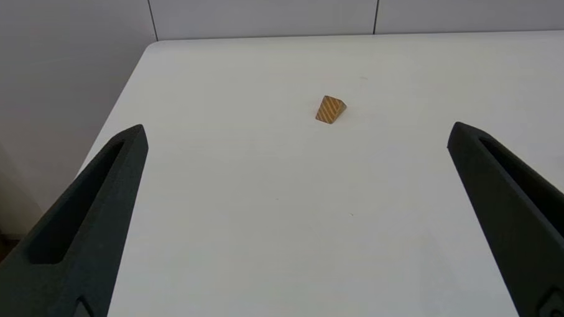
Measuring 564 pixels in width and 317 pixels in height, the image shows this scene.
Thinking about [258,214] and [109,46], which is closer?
[258,214]

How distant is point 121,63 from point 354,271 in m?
0.620

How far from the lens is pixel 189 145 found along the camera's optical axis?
19.79 inches

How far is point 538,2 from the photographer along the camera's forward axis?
0.704 meters

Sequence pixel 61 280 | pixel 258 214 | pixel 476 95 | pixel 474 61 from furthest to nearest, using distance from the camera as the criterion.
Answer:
pixel 474 61 → pixel 476 95 → pixel 258 214 → pixel 61 280

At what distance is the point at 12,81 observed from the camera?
78.9 cm

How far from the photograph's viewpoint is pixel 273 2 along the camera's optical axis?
0.695 metres

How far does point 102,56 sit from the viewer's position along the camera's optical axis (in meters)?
0.758

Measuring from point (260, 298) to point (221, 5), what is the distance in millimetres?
531

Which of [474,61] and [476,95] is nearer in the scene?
[476,95]

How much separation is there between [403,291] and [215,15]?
0.561 m

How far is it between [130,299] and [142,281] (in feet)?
0.063

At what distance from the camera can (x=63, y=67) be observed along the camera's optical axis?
0.770 meters

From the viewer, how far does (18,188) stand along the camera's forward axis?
1.086m

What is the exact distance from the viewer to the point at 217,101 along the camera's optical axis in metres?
0.574

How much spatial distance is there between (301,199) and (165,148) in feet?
0.618

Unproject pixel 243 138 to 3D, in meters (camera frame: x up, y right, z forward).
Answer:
(0.026, -0.050, 0.512)

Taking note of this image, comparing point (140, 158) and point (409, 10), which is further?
point (409, 10)

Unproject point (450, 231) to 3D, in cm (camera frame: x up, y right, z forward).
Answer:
(-7.3, 16.7, 40.1)

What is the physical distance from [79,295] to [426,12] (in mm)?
759

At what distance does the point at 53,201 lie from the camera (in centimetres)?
103.0

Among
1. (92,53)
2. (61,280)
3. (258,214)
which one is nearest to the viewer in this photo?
(61,280)

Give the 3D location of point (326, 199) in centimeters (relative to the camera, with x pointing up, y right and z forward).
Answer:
(-4.4, 4.7, 43.4)
